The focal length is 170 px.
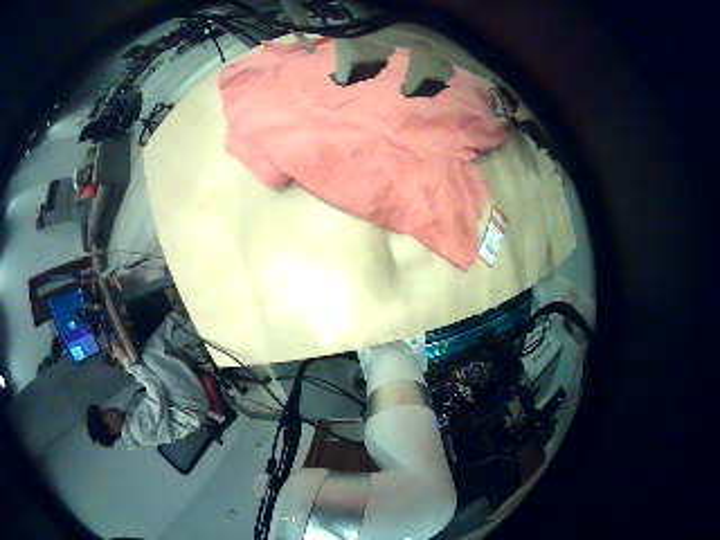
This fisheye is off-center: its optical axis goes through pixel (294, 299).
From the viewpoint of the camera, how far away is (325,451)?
108.7 centimetres

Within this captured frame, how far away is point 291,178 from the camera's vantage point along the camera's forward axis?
213mm

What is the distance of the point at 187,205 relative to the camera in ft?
0.99

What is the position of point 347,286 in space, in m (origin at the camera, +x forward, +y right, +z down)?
(0.252, 0.082, -0.019)

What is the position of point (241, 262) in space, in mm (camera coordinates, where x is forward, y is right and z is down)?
(300, -97, -69)

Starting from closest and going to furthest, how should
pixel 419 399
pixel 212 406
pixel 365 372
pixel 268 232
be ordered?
pixel 419 399, pixel 268 232, pixel 365 372, pixel 212 406

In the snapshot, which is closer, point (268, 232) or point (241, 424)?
point (268, 232)

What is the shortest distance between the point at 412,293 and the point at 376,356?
0.12 m

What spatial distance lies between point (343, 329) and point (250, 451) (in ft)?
5.81

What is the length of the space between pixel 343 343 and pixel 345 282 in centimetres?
10.9

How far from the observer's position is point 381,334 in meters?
0.26

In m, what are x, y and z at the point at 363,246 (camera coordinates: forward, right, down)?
(0.226, 0.099, -0.077)

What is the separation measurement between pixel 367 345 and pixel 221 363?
373 mm

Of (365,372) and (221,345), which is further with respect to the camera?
(221,345)

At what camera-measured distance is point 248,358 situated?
379mm

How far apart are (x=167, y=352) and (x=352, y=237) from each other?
1.10m

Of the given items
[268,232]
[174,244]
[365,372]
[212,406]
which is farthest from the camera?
[212,406]

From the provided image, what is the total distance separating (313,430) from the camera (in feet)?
4.16

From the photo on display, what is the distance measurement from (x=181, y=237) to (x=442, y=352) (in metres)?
0.63

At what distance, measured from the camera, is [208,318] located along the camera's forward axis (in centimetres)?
38.3

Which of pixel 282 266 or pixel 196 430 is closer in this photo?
pixel 282 266

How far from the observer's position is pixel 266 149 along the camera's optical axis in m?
0.17

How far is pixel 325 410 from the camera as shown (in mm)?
610
